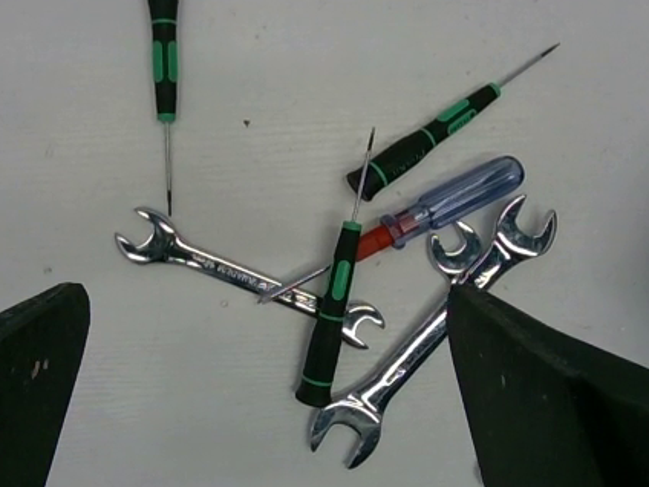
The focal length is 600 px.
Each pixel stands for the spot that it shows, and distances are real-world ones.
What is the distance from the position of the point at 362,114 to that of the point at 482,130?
70 mm

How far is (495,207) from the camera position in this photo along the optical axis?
13.32 inches

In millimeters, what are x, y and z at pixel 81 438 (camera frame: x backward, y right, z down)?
(-302, -125, 101)

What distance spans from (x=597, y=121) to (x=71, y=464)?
345 mm

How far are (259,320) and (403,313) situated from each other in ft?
0.26

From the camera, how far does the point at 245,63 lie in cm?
31.4

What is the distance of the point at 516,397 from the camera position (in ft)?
0.36

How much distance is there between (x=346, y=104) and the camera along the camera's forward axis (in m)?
0.32

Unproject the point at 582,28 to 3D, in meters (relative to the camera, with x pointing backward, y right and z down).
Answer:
(-0.349, 0.148, -0.124)

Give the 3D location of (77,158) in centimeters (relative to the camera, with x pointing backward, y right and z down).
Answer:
(-29.9, -12.7, -4.4)

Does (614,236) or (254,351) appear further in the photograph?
(614,236)

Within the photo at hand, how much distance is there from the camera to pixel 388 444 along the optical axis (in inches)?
13.05

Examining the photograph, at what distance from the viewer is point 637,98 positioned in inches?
13.98

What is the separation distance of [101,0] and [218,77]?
0.234ft

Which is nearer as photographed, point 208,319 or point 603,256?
point 208,319

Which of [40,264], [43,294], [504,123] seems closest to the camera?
[43,294]

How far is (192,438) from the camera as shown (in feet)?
1.02

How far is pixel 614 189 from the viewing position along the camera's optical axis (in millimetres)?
353

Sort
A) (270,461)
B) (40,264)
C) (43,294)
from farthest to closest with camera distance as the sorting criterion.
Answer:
1. (270,461)
2. (40,264)
3. (43,294)

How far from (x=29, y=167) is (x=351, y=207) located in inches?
6.62

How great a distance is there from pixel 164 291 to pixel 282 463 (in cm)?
11.1

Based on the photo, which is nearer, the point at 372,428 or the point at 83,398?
the point at 83,398

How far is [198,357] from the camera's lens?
312 mm
